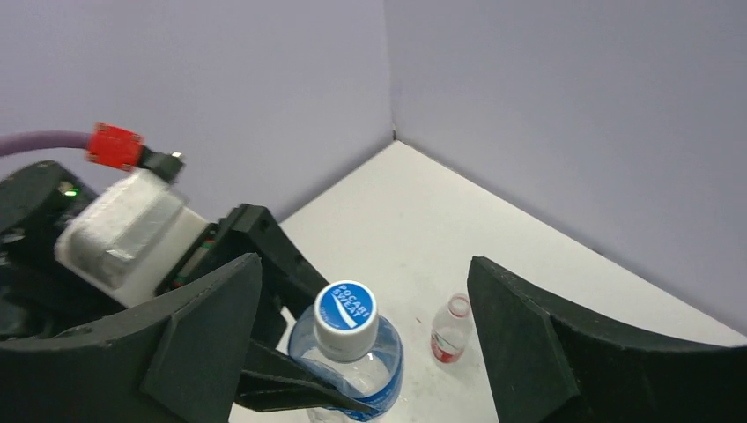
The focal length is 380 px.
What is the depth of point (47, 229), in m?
0.195
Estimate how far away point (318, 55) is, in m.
0.748
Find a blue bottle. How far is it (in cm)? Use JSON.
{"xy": [343, 343], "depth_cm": 18.2}
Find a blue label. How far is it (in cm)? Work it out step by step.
Location: (346, 304)
Endpoints: (319, 304), (371, 309)
Apparent size = √((371 − 319)² + (309 − 304)²) = 52 px
Real size ≈ 2.5 cm
Distance from the camera = focal length × real size ÷ apparent size = 380 × 2.5 ÷ 52 = 18.3 cm
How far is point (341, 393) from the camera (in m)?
0.210
